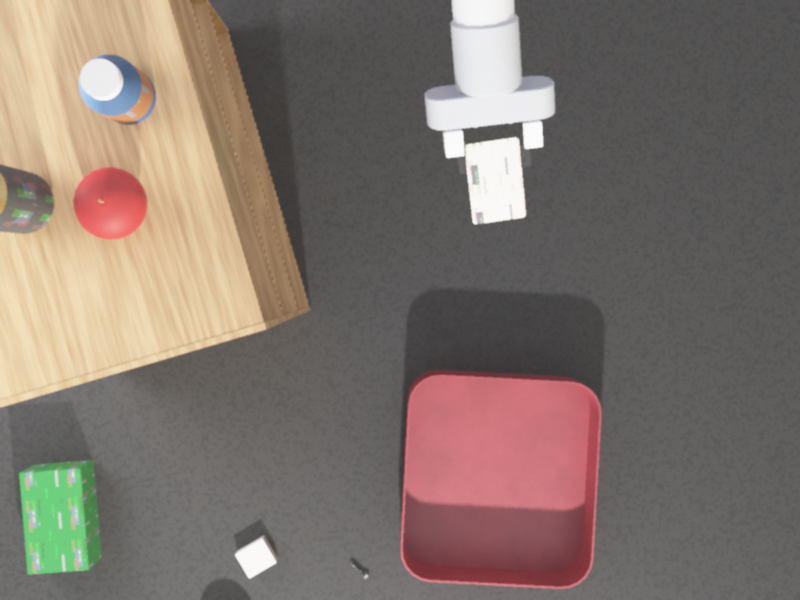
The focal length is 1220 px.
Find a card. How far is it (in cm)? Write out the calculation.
Position in the image: (495, 180)
Edge pixels: (491, 141), (500, 220)
Apparent size = √((500 − 491)² + (220 − 141)²) = 80 px
Physical size ≈ 8.4 cm
Distance = focal length × physical size / apparent size = 1220 × 8.4 / 80 = 128.1 cm
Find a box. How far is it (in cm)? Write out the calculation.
Position in the image: (60, 517)
Edge pixels: (56, 463), (64, 571)
Apparent size = √((64 − 56)² + (571 − 463)²) = 108 px
Physical size ≈ 13.4 cm
Distance = focal length × physical size / apparent size = 1220 × 13.4 / 108 = 151.4 cm
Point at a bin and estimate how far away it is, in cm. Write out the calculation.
Position in the image: (500, 479)
Edge pixels: (404, 474), (596, 484)
Apparent size = √((596 − 404)² + (484 − 474)²) = 192 px
Physical size ≈ 24.5 cm
Distance = focal length × physical size / apparent size = 1220 × 24.5 / 192 = 155.7 cm
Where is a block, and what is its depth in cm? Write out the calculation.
Position in the image: (256, 556)
Edge pixels: (242, 565), (271, 548)
Apparent size = √((271 − 242)² + (565 − 548)²) = 34 px
Physical size ≈ 4.4 cm
Distance = focal length × physical size / apparent size = 1220 × 4.4 / 34 = 157.9 cm
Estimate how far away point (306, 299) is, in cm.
156.7
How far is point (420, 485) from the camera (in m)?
1.575
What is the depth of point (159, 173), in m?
1.041
